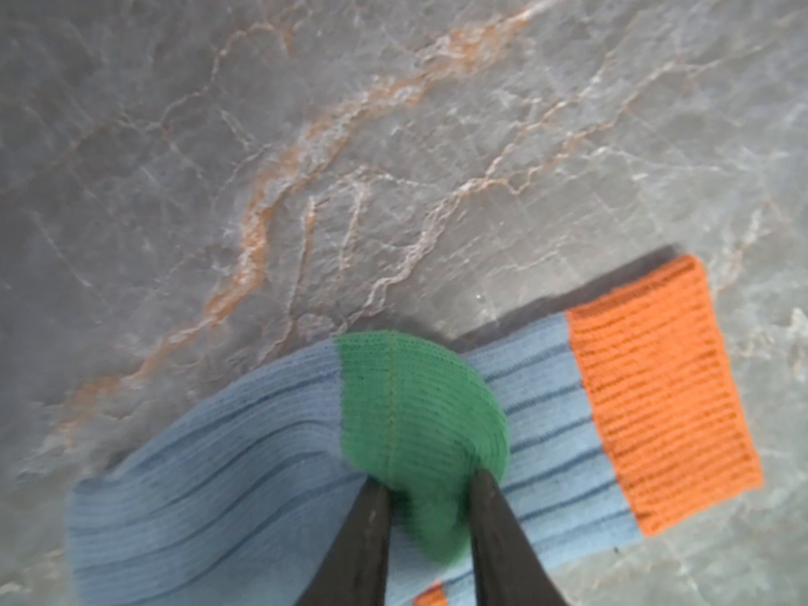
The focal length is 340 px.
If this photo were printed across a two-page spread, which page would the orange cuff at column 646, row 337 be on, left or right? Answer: right
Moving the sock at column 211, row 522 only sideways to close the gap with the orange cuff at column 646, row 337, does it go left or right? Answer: right
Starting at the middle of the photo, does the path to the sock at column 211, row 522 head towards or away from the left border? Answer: towards
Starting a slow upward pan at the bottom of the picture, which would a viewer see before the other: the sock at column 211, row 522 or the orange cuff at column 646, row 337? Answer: the sock
